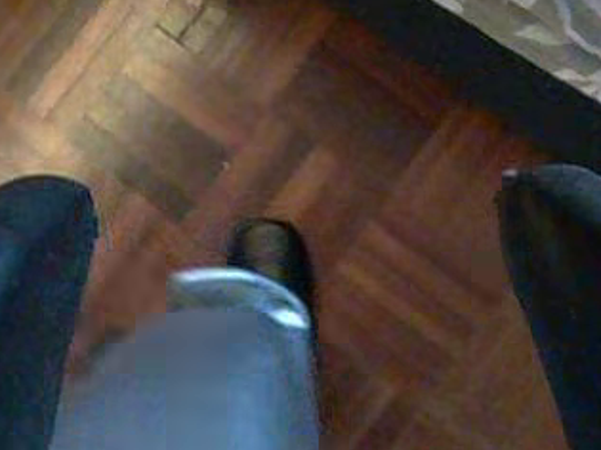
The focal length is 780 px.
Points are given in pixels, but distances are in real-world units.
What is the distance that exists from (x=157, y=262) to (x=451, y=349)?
267 mm

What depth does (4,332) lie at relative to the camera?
0.07 m

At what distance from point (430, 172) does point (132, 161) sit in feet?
0.86

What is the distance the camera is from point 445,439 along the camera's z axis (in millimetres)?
684

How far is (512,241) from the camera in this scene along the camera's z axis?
0.10 m

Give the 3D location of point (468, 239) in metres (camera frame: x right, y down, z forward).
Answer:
(0.144, 0.012, 0.668)

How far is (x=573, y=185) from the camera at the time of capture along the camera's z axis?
0.09m

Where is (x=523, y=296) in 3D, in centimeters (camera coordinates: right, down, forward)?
(2.9, 0.9, 10.1)

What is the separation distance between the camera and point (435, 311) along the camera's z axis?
2.207 ft

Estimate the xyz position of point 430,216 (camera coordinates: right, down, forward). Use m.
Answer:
(0.111, -0.008, 0.667)

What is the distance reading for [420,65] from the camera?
64.9cm

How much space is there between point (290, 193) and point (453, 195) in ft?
0.46

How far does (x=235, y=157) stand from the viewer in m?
0.67

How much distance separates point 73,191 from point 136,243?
0.59m

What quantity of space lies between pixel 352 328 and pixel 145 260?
0.625 ft

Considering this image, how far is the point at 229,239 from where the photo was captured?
2.211 feet

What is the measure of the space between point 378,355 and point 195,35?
0.32 metres

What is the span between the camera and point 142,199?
674 mm
